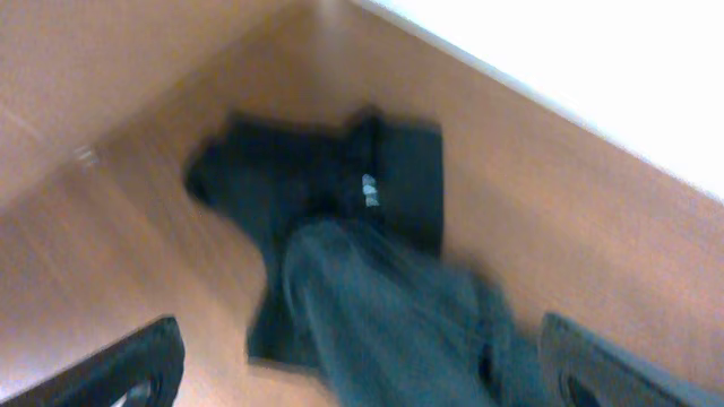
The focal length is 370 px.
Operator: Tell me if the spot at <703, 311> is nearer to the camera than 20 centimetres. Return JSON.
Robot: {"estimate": false}
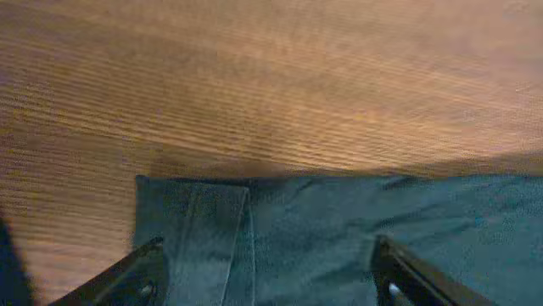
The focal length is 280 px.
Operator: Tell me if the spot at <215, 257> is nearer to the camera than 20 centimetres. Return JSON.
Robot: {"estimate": true}
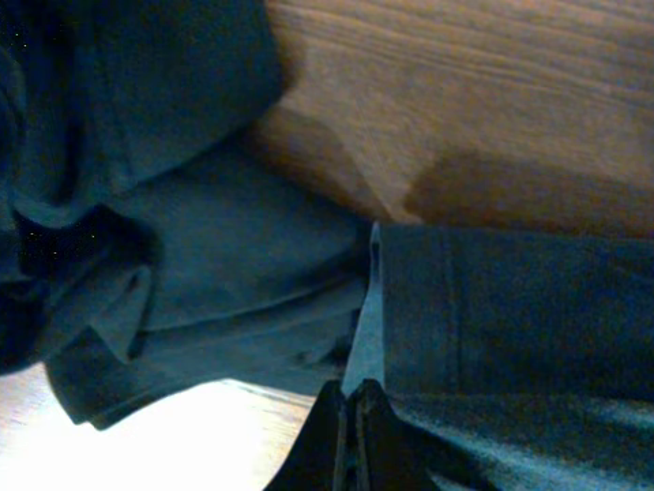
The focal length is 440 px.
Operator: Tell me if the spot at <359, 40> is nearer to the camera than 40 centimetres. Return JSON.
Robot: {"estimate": true}
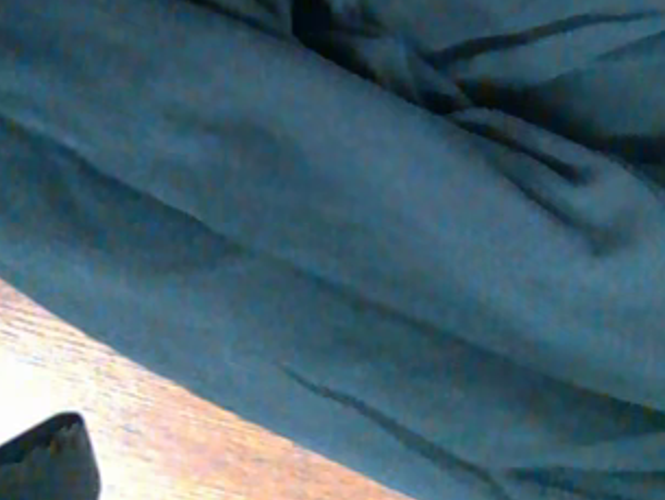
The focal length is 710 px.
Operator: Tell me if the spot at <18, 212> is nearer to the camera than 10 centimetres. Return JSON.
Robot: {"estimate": false}
